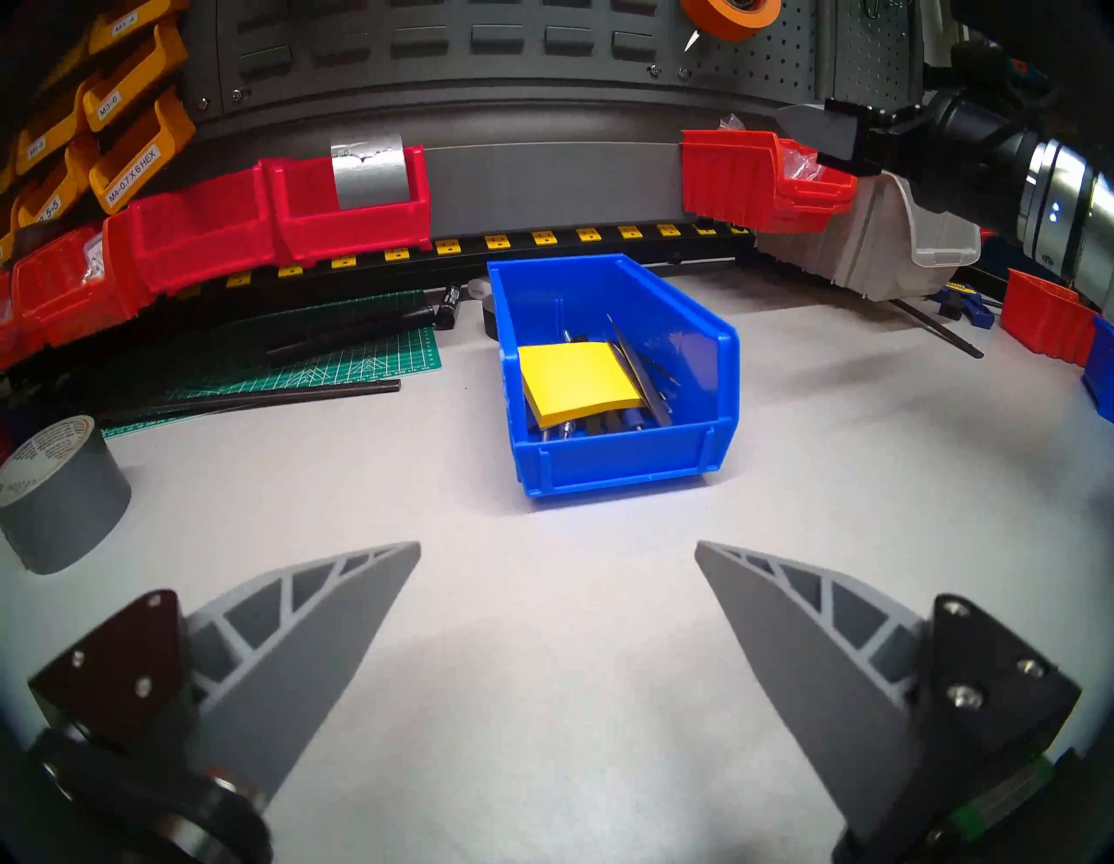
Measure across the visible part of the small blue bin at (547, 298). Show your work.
Real size: about 10.5 cm
Edges: (503, 381), (739, 351)
Size in the image = sqrt((739 - 503)^2 + (381 - 351)^2) = 238 px
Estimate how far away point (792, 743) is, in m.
0.113
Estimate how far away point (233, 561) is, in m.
0.174
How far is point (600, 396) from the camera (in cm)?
24.3
